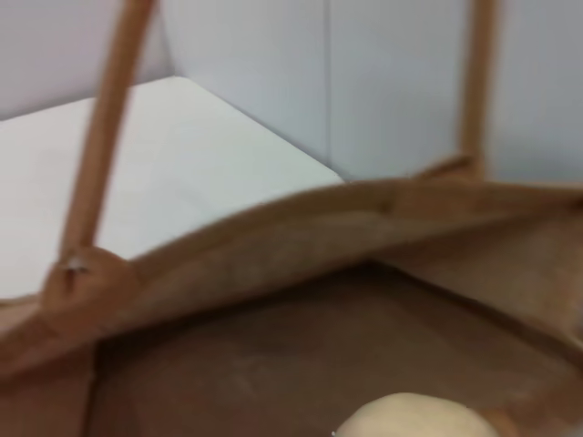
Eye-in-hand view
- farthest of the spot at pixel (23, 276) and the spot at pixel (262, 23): spot at pixel (262, 23)
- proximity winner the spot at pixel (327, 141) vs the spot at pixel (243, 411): spot at pixel (243, 411)
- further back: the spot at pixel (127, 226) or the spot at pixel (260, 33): spot at pixel (260, 33)
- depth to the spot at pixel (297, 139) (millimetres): 628
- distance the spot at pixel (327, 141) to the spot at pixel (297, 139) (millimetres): 58
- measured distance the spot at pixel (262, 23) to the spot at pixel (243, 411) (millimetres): 431
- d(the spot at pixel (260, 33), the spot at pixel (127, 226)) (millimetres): 269
